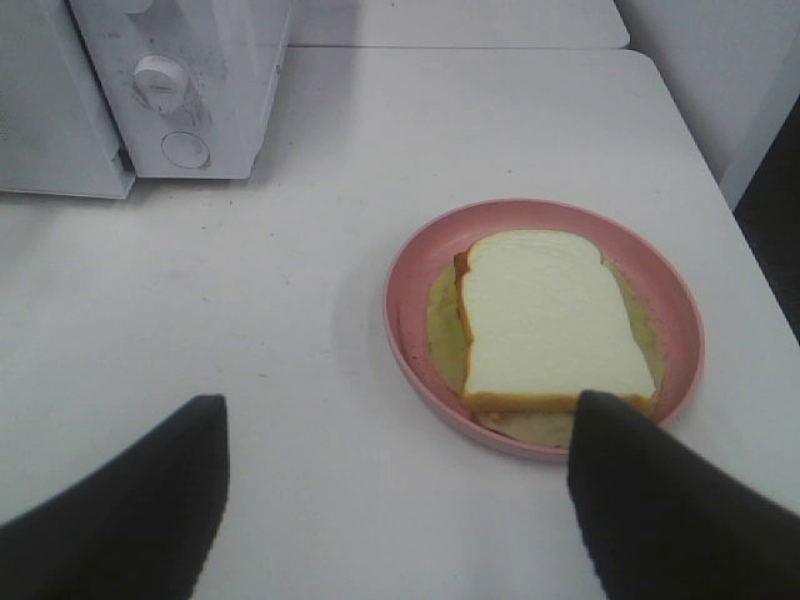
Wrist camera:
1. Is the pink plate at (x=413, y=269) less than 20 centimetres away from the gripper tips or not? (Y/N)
N
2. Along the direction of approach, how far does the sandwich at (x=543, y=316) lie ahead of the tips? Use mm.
246 millimetres
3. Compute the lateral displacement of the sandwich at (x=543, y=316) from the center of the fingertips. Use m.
0.093 metres right
